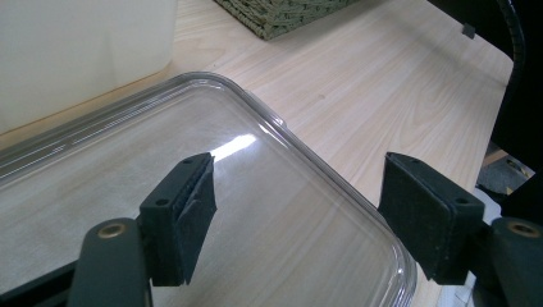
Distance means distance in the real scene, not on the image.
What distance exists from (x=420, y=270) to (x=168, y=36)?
22.4 centimetres

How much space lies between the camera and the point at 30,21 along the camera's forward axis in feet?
0.371

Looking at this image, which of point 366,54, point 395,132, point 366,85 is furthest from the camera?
point 366,54

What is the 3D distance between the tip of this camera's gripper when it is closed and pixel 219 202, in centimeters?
6.7

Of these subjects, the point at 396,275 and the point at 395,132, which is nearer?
the point at 396,275

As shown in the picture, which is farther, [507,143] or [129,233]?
[507,143]

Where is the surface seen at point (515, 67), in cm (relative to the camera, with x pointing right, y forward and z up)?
(35.6, 40.3, 12.6)

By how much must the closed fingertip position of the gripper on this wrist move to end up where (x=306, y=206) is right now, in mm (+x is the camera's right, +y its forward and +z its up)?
(13, 65, -27)

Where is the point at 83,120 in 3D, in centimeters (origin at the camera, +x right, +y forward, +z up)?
(-11.1, 16.2, 1.9)

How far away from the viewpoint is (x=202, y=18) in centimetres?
25.5

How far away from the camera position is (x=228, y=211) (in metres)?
0.161

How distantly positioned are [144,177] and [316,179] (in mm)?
110

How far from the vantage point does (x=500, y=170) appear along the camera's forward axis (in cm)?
136.7

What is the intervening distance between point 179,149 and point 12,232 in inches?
3.38

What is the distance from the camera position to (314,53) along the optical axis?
0.918 feet

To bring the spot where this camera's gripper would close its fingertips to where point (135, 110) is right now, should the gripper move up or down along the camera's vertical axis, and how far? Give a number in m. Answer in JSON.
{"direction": "up", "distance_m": 0.035}

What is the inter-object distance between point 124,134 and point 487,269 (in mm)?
176

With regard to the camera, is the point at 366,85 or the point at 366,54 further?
the point at 366,54

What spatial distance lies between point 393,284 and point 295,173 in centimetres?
9.0

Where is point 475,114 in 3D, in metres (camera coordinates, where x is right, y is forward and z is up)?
(0.231, 0.313, 0.044)

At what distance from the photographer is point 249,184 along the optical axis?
174 millimetres

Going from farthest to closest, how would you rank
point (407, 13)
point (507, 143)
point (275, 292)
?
point (507, 143) > point (407, 13) > point (275, 292)

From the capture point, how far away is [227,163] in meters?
0.179

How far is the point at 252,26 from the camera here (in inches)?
10.29

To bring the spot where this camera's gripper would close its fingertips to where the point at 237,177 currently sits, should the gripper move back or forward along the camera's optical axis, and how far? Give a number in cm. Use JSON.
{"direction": "forward", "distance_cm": 6.1}

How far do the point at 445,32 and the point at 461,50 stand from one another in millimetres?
41

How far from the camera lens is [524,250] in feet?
0.180
